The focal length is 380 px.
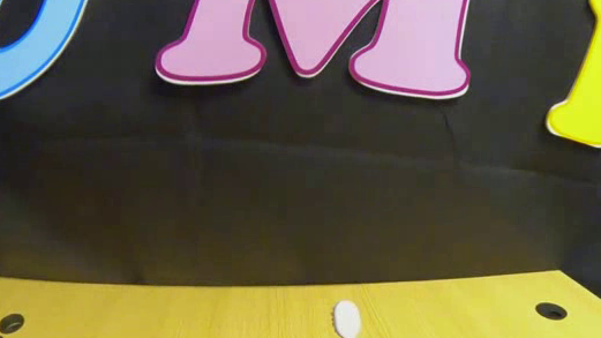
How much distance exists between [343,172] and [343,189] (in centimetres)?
2.5

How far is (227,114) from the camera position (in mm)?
399

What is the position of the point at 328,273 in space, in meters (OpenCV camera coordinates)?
(0.035, 0.163, 0.488)

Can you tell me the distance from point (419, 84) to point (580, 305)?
0.458 meters

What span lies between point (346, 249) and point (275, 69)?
10.74 inches

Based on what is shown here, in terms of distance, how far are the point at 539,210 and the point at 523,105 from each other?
0.614 ft

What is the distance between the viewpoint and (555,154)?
420 mm

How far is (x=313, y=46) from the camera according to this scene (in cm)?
37.1

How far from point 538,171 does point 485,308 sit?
9.32 inches

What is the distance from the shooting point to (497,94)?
1.278 ft

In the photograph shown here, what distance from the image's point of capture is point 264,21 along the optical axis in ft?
1.193

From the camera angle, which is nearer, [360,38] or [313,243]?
[360,38]

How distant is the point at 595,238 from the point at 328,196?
0.465m

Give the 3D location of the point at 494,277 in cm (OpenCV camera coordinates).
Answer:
(31.0, 19.5, 51.0)

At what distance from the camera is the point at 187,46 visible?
36.2 cm

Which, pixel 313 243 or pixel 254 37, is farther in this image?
pixel 313 243

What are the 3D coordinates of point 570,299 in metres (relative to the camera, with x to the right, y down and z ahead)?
(0.422, 0.225, 0.433)

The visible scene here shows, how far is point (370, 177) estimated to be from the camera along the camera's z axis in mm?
438

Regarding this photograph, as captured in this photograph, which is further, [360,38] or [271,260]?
[271,260]

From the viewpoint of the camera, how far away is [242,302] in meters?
0.467

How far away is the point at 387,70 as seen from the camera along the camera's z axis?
15.04 inches
